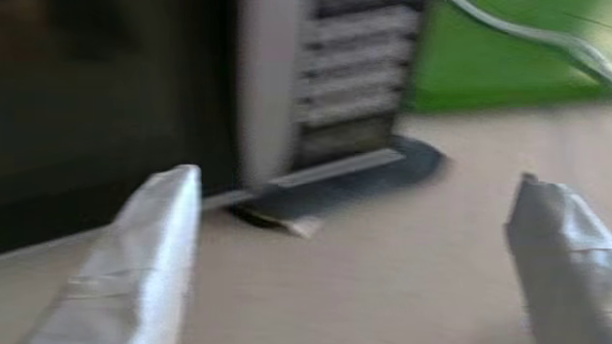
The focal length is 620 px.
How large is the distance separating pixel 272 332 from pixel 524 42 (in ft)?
1.311

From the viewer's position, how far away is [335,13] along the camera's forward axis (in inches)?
13.88

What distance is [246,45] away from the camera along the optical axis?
31.1cm

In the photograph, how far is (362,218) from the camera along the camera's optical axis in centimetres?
46.6

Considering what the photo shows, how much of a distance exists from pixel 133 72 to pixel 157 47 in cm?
1.9

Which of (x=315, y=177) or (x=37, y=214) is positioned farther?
(x=315, y=177)

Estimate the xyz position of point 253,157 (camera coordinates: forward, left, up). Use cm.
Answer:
(37.8, 3.3, 0.9)

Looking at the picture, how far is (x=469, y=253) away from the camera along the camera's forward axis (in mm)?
452

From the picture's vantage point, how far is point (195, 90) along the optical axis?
34.4cm

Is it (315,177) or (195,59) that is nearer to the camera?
(195,59)

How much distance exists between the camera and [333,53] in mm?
373

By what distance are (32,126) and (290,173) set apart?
0.571ft

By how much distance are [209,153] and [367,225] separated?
141 millimetres

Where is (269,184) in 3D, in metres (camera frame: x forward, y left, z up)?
(0.421, 0.026, -0.009)

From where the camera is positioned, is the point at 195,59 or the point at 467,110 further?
the point at 467,110

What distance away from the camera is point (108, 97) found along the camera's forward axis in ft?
1.066

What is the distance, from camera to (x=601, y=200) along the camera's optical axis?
50.3 centimetres
